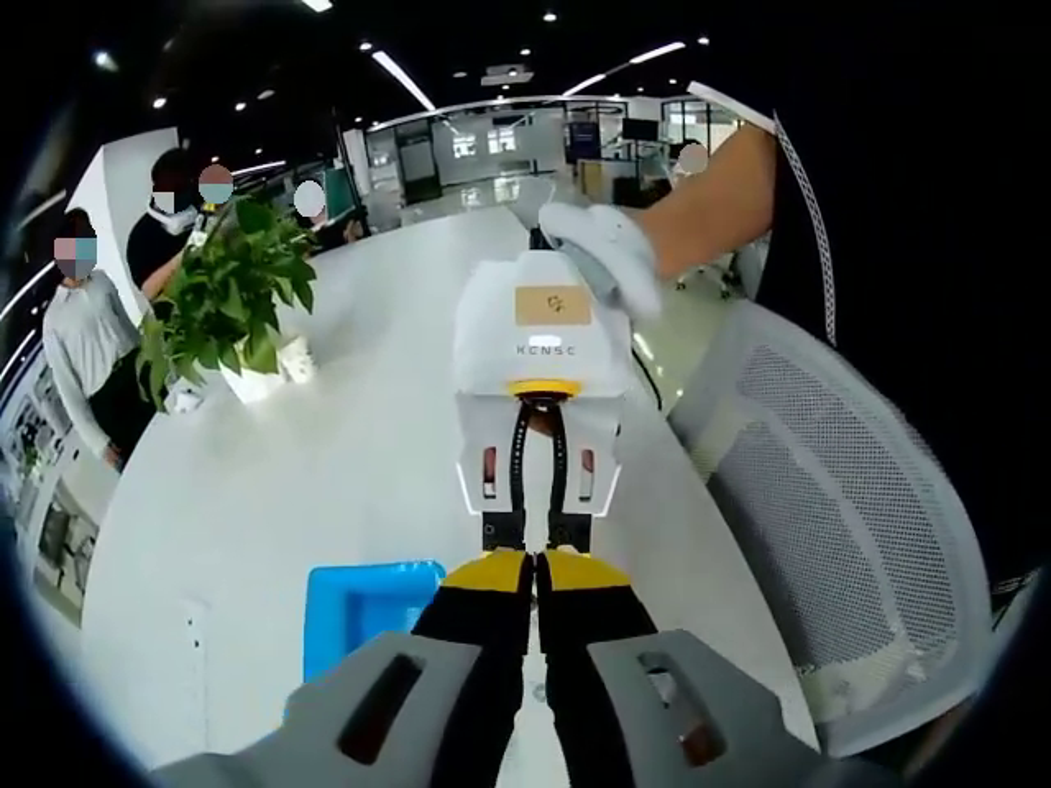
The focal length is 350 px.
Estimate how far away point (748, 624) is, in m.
0.19
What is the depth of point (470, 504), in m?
0.17
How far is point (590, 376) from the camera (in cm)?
11.6
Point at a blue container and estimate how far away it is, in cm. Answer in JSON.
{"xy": [355, 603], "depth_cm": 23.8}
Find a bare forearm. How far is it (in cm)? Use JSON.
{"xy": [720, 209], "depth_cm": 23.3}
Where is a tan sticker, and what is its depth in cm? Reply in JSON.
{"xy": [549, 304], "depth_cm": 11.5}
